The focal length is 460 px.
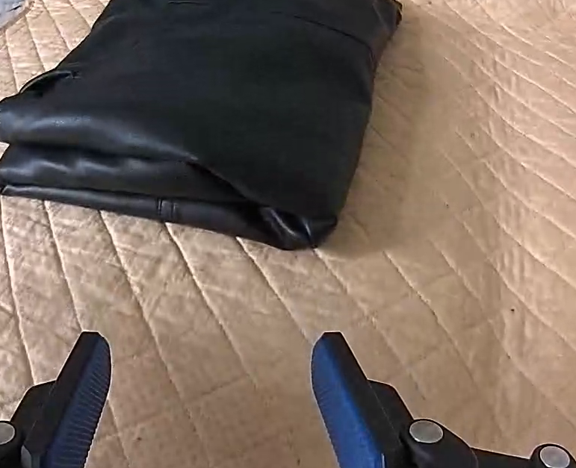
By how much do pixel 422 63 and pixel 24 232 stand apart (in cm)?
30.0

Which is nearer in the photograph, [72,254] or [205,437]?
[205,437]

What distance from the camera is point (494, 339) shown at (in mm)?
196

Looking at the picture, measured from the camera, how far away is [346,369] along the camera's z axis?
3.96 inches

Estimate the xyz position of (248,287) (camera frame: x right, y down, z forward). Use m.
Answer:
(-0.017, 0.023, 0.195)

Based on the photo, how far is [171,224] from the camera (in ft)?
0.69

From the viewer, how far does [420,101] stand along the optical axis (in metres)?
0.30

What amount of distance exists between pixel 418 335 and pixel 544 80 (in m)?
0.27

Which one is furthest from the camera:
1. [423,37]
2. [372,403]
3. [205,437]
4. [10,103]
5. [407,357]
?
[423,37]

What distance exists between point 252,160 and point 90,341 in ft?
0.40

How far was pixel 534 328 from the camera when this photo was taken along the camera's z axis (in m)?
0.20

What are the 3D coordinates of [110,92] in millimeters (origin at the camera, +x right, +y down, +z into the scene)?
(-94, -77, 225)

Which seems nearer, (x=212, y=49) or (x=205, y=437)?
(x=205, y=437)

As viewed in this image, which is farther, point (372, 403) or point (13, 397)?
point (13, 397)

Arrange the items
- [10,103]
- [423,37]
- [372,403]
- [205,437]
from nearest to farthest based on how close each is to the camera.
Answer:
[372,403]
[205,437]
[10,103]
[423,37]

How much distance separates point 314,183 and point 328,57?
9.3 cm

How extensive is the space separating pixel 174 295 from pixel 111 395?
5.1 centimetres

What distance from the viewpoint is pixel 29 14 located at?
0.40 meters

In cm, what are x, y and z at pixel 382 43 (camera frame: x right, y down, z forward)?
(6.9, -13.1, 29.7)

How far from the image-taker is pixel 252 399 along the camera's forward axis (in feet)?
0.55

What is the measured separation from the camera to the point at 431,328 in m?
0.20

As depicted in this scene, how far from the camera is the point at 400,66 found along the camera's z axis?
324 mm

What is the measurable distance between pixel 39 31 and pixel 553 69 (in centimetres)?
47.9
